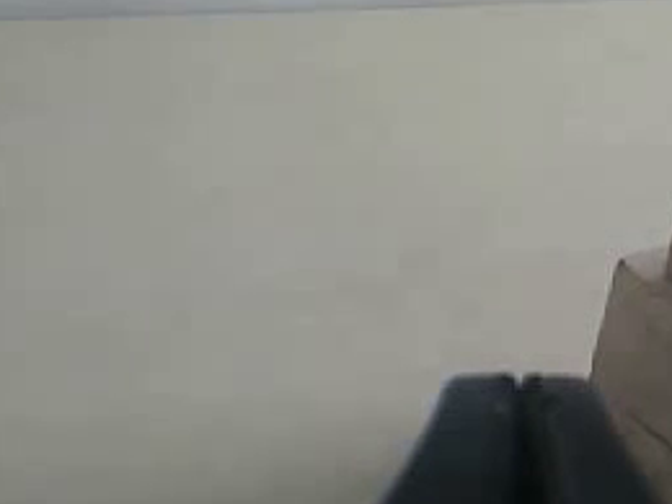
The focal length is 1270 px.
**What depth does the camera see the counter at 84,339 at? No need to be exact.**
about 47 cm

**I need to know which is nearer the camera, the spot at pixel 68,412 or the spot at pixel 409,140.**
the spot at pixel 68,412

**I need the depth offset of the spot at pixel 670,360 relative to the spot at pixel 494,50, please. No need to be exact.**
about -35 cm

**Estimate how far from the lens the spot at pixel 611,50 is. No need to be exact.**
about 75 cm

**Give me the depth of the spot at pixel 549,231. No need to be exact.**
about 56 cm

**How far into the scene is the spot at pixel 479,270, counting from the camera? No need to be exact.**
about 53 cm

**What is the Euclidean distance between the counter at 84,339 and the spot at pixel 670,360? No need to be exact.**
about 21 cm

